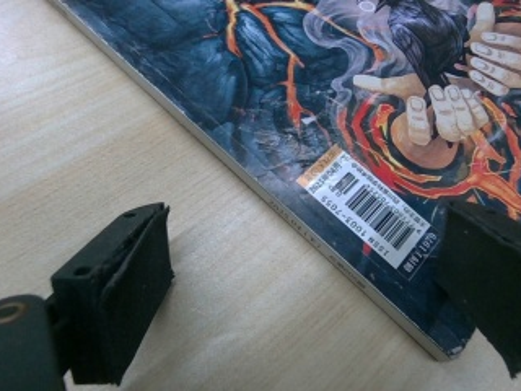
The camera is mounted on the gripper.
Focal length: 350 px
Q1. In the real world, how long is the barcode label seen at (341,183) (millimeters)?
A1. 43

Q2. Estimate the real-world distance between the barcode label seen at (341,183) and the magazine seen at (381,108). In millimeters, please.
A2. 35

